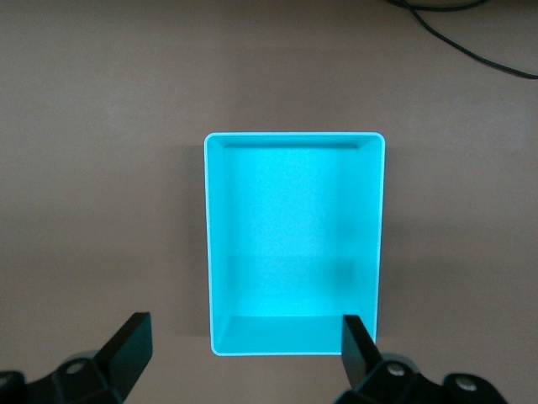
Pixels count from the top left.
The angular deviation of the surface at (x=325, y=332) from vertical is 6°.
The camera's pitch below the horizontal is 83°.
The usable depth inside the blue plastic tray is 84 mm.
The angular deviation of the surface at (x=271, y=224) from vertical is 90°.
